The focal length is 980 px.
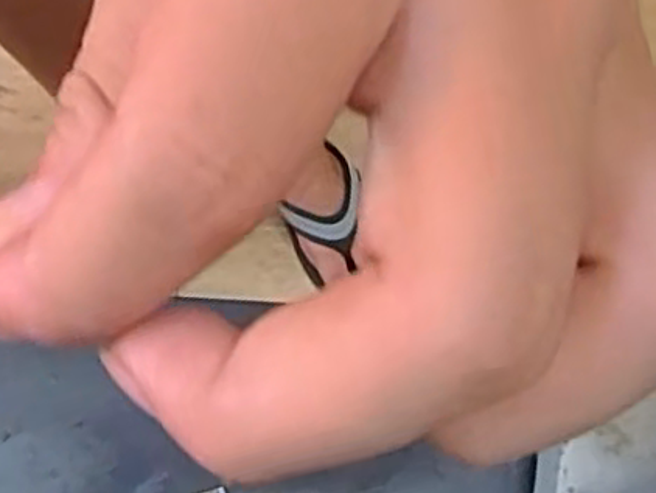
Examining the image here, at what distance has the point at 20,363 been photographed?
0.740ft

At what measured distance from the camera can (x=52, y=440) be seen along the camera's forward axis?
220mm

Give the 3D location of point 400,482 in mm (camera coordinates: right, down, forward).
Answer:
(16, 52, 218)

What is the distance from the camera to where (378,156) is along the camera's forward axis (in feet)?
0.380

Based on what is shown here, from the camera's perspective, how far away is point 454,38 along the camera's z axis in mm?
115

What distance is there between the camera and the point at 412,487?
0.217m

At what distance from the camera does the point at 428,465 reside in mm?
218

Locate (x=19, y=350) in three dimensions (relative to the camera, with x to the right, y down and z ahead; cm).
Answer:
(-7.3, 2.5, 22.7)

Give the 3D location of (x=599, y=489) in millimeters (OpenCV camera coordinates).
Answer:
(52, 47, 196)

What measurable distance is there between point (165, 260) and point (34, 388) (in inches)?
4.87

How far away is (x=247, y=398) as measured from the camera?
11.0 centimetres

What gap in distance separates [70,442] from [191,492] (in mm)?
31

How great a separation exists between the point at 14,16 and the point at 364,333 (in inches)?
31.17

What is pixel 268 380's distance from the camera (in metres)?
0.109

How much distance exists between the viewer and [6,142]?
3.626ft
